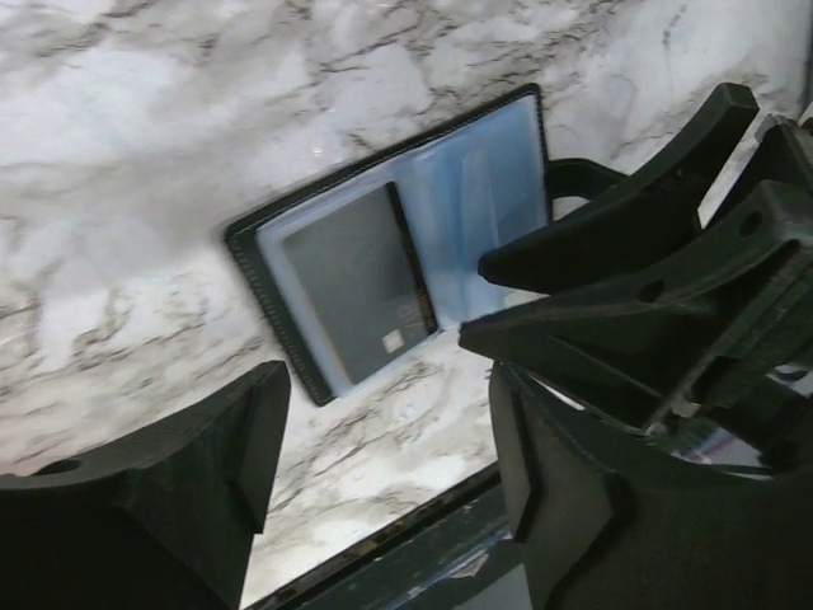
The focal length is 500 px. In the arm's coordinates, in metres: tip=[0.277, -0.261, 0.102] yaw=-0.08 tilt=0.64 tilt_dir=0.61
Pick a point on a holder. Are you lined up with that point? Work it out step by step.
Holder: at (360, 286)
Where the gripper would land if lowered straight down: (304, 284)
Error right in the picture ≈ 0.025 m
Error up in the picture ≈ -0.006 m
Picture right, in the arm's axes = (cos(yaw), sin(yaw)) = (cos(-0.08), sin(-0.08)) = (0.997, -0.080)
Picture up, in the arm's axes = (-sin(yaw), cos(yaw)) = (0.080, 0.997)
Move = error right × picture right + error up × picture up = 0.025 × (0.997, -0.080) + (-0.006) × (0.080, 0.997) = (0.024, -0.008) m
Target = tip + move = (0.277, -0.261) + (0.024, -0.008) = (0.301, -0.269) m
Distance to move = √(0.024² + (-0.008)²) = 0.025 m
Lined up (within 0.02 m)? 0.025 ≥ 0.02, so no
